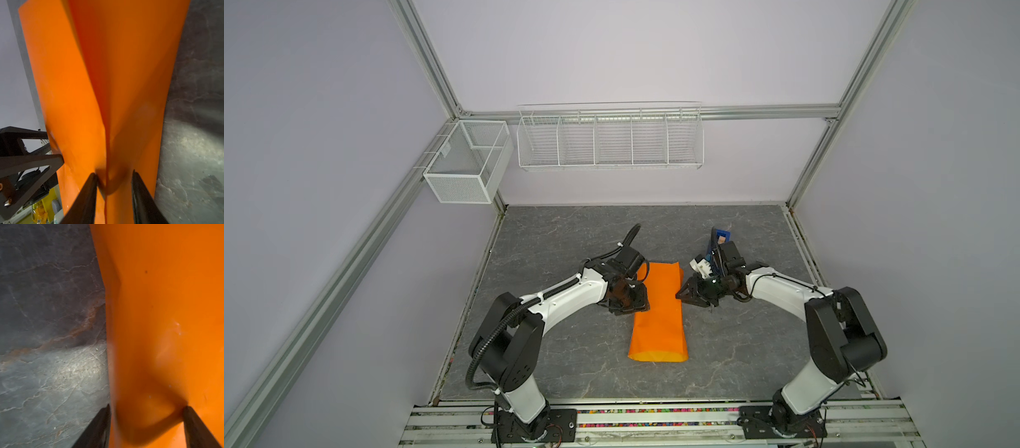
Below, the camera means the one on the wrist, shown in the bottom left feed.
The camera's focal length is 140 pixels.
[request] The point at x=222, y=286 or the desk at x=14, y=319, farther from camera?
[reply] It's the desk at x=14, y=319.
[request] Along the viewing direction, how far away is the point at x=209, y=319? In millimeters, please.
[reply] Looks like 66 mm.
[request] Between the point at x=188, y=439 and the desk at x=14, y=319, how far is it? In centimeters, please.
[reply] About 14 cm.
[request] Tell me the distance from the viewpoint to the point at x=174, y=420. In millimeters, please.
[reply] Somewhere near 79 mm.
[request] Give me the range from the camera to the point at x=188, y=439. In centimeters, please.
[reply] Maybe 6 cm.
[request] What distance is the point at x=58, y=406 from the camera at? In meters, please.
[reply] Maybe 0.16 m.
